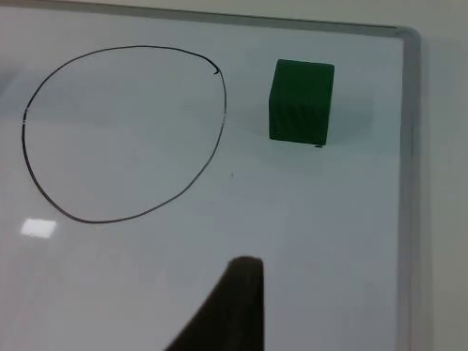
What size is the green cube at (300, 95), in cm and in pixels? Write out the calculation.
Real size: about 6.8 cm
Edge pixels: (296, 141), (304, 61)
Size in the image = sqrt((304 - 296)^2 + (141 - 61)^2) = 80 px
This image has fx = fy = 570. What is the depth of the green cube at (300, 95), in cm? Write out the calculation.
Distance from the camera = focal length * real size / size in the image = 570 * 6.8 / 80 = 48.5 cm
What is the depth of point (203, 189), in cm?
45.7
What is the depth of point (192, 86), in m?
0.53
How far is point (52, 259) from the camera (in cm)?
41.8
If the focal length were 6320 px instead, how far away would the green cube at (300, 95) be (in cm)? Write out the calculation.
Distance from the camera = focal length * real size / size in the image = 6320 * 6.8 / 80 = 537.2 cm
